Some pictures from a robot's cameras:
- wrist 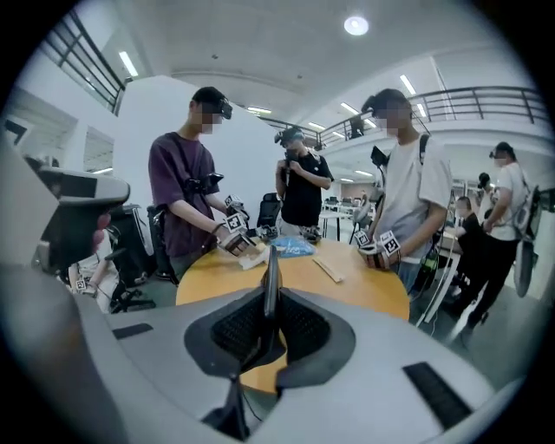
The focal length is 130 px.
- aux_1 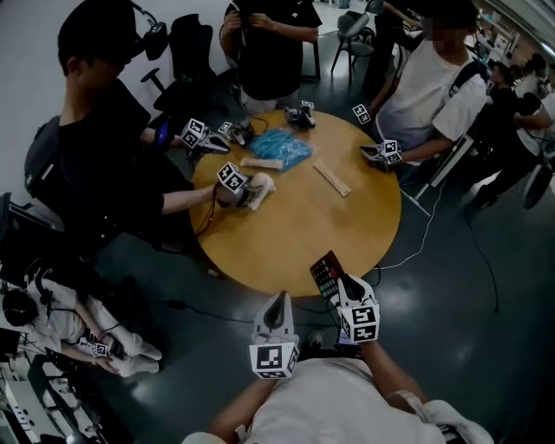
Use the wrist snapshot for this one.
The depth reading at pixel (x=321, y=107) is 359 centimetres.
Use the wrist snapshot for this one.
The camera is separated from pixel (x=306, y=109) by 381 centimetres.
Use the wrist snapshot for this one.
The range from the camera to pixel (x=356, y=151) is 295 centimetres.
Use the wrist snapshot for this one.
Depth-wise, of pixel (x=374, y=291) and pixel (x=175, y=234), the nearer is pixel (x=374, y=291).
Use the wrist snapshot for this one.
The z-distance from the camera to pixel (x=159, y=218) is 55 centimetres.
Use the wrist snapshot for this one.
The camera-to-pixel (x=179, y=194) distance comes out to 47 centimetres.
